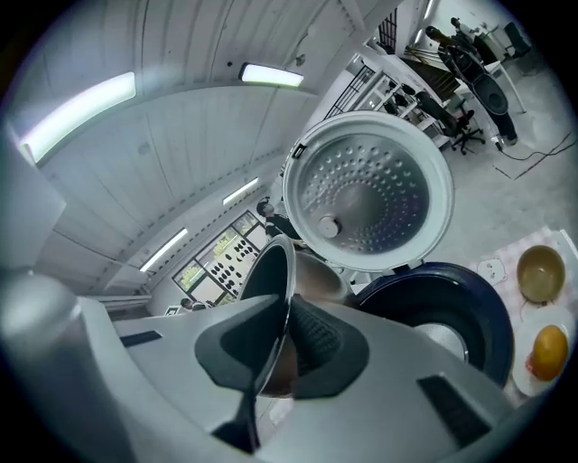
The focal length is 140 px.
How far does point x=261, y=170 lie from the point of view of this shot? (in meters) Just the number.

3.818

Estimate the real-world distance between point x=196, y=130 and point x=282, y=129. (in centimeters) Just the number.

241.1

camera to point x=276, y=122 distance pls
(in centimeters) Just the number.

267.4

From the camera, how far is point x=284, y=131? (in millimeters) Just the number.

3311

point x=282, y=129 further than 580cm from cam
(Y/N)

N.

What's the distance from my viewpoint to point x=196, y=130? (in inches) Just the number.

54.3

